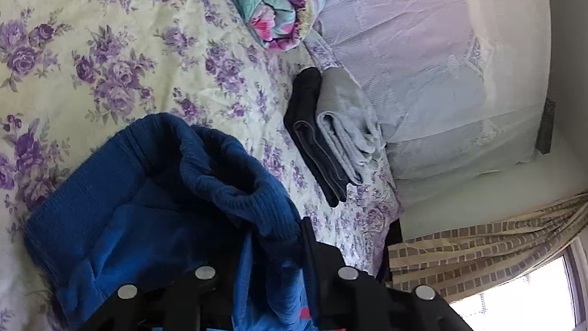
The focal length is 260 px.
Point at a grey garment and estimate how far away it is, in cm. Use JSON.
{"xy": [346, 120], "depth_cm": 47.6}
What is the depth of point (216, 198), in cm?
11.3
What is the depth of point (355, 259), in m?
0.760
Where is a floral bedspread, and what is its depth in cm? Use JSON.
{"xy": [91, 15], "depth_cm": 12.5}
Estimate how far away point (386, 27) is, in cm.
69.7
